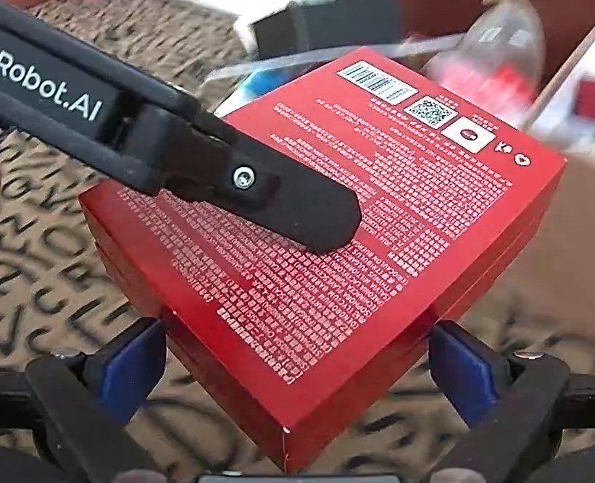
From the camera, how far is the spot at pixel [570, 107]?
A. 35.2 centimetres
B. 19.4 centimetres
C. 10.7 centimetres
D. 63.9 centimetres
A
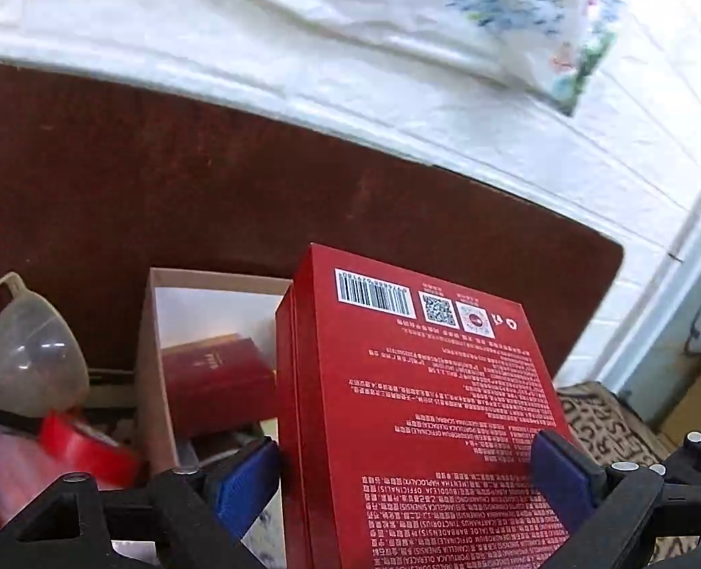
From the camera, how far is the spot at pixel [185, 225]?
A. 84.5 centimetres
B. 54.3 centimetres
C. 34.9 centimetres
C
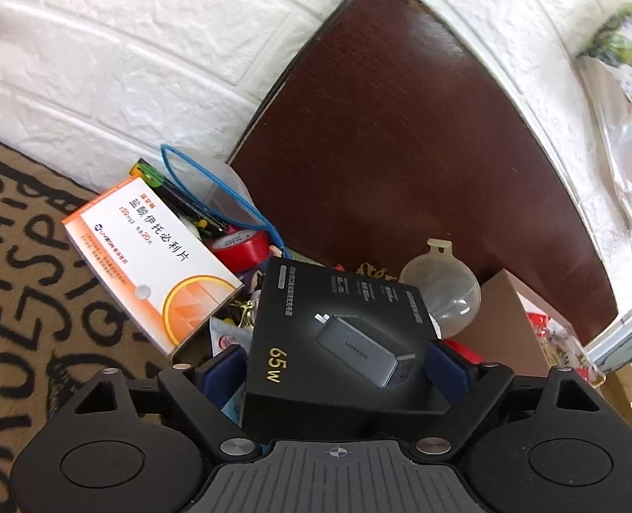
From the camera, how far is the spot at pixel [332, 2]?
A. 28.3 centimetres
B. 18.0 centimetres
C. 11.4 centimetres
B
